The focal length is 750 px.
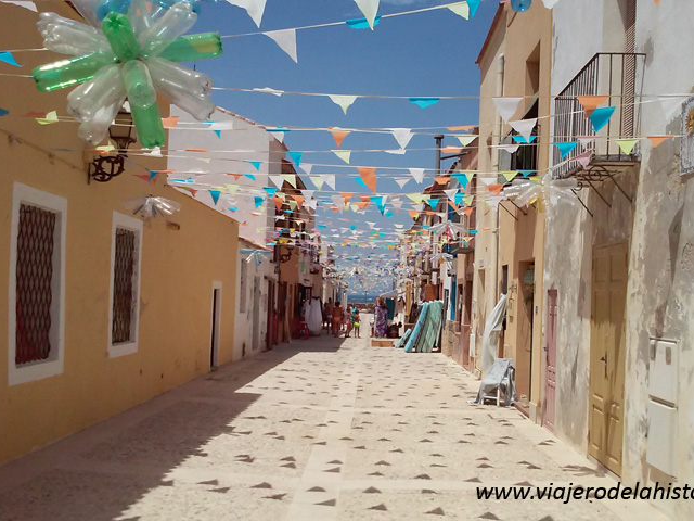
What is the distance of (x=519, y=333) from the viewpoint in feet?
45.3

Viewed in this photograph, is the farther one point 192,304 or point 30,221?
point 192,304

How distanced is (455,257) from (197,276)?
37.3 ft

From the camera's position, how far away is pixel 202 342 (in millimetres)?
17131

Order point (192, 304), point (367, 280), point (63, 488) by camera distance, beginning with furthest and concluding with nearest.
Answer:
point (367, 280)
point (192, 304)
point (63, 488)

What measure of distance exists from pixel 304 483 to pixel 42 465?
2725 mm

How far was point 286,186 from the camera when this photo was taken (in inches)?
1132

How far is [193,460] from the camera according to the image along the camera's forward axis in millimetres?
8238

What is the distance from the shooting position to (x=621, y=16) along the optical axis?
910cm

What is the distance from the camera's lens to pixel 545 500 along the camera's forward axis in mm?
7091

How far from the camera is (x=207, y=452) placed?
28.6 feet

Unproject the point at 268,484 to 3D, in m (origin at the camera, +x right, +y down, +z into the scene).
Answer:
(-0.77, 2.18, 7.30)

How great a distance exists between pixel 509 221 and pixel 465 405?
394 cm

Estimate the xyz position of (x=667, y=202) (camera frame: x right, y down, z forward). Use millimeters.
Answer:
(2964, -537, 6807)

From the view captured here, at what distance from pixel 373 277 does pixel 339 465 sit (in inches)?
2147

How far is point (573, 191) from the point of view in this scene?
977 centimetres

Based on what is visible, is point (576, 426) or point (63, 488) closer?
point (63, 488)

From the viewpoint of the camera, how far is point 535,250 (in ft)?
41.6

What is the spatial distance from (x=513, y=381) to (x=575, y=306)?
14.3 feet

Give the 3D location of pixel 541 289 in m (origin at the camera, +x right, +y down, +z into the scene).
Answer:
(3.15, 0.47, 11.98)

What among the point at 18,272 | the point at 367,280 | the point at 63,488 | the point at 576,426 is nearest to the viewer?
the point at 63,488

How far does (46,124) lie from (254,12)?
16.2 ft
